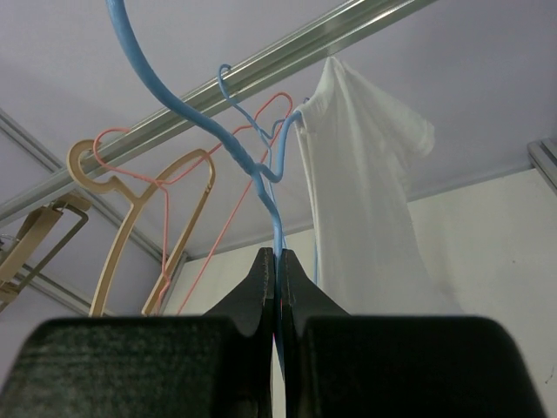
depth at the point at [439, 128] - 0.690 metres.
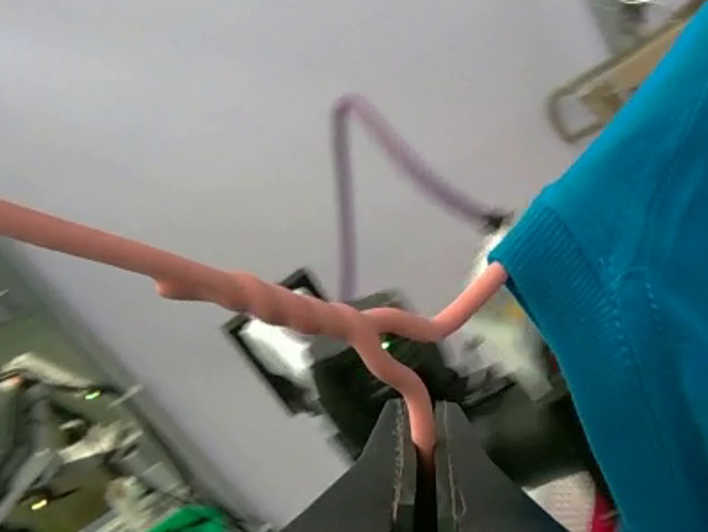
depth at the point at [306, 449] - 0.947 metres.
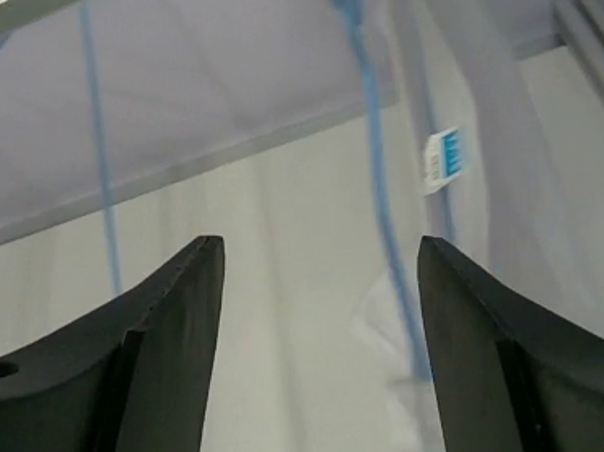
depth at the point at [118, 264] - 0.729 metres.
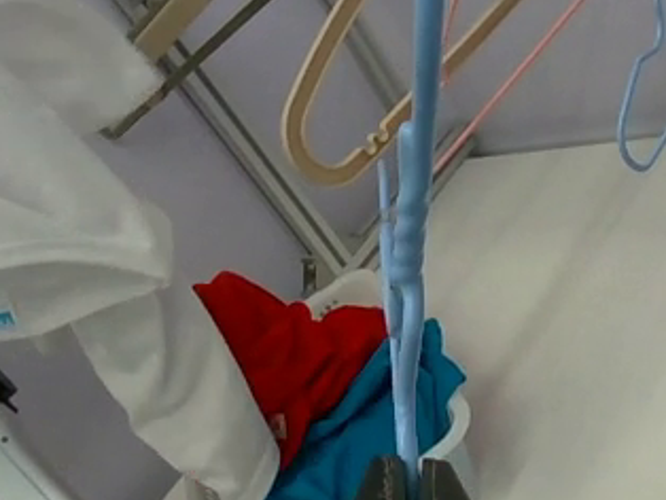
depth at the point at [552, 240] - 0.952 metres.
